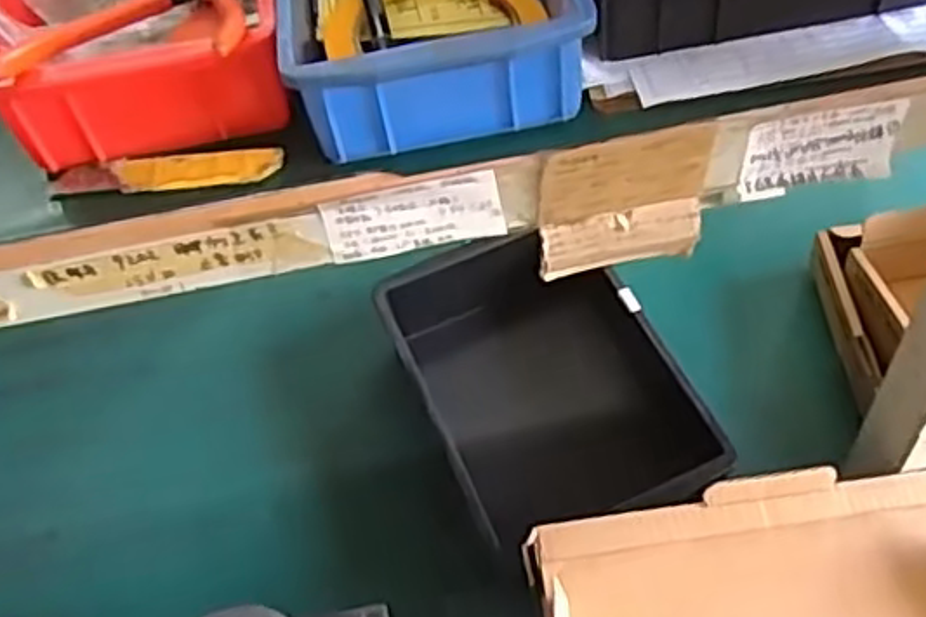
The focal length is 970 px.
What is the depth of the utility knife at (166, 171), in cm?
43.9
